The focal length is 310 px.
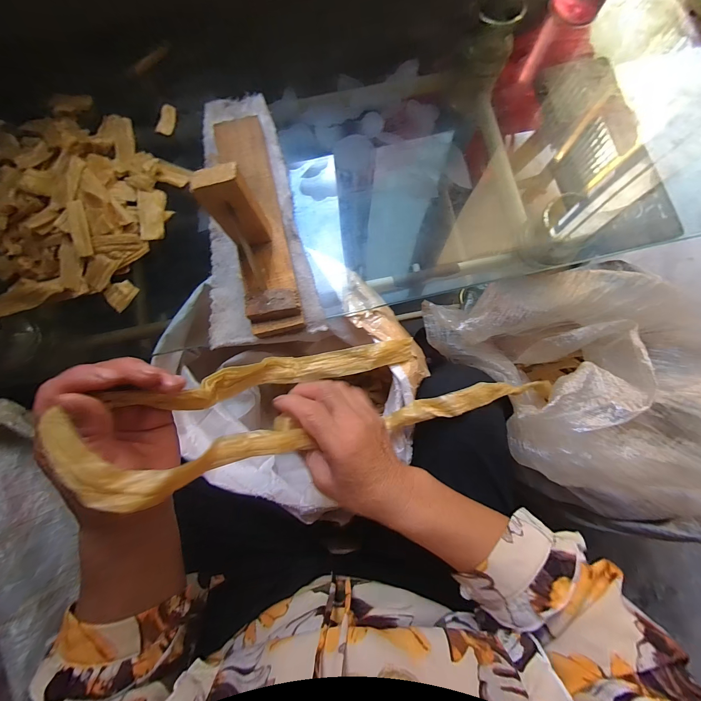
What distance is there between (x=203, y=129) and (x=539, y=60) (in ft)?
1.706

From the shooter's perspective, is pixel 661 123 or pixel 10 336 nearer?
pixel 10 336

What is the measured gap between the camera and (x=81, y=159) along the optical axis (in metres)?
0.381

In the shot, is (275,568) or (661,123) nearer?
(275,568)

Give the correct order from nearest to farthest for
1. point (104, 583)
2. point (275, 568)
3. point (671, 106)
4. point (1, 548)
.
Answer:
point (104, 583)
point (1, 548)
point (275, 568)
point (671, 106)

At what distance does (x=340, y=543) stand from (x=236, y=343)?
0.418 metres

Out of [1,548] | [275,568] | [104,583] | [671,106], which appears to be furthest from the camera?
[671,106]

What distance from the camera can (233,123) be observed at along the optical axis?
396mm

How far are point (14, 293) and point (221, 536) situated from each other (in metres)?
0.403

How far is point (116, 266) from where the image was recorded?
0.380 m

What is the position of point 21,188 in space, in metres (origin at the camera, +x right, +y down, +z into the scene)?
(-0.390, -0.193, 0.372)

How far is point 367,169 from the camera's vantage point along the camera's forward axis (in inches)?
16.40

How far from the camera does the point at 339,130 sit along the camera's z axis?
41.3 cm

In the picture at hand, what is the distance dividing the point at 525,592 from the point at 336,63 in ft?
2.364

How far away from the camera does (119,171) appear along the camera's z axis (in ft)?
1.327

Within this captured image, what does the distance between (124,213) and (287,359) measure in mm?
278

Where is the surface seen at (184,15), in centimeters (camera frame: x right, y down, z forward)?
(-22.6, -45.7, 42.7)

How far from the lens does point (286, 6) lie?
455 mm

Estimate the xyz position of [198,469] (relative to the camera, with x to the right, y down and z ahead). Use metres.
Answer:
(-0.109, 0.085, 0.225)

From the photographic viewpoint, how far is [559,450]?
378 mm

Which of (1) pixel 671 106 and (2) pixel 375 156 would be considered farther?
(1) pixel 671 106

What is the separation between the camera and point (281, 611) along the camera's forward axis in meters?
0.330

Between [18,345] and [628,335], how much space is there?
31.94 inches
